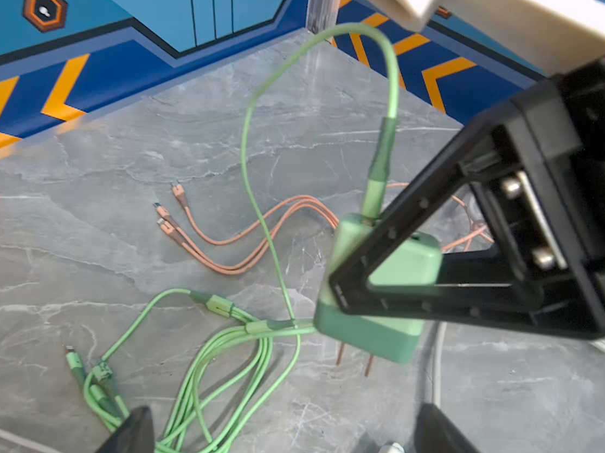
- which of the green charger near (376, 330) and point (214, 305) does the camera see from farther away
Answer in a sentence.
- I'd go with point (214, 305).
- which of point (49, 375) and point (516, 24) does the camera see from farther away
Answer in a sentence.
- I'd go with point (49, 375).
- which of point (162, 73) and point (350, 392) does the camera see from farther away
Answer in a sentence.
- I'd go with point (162, 73).
- which of point (478, 51) and point (133, 328) does the camera see from farther away
Answer in a sentence.
- I'd go with point (478, 51).
- How far is point (478, 51) away from the green charger near (376, 330)? Give it in meters. Answer in a sentence.
- The distance is about 0.549 m.
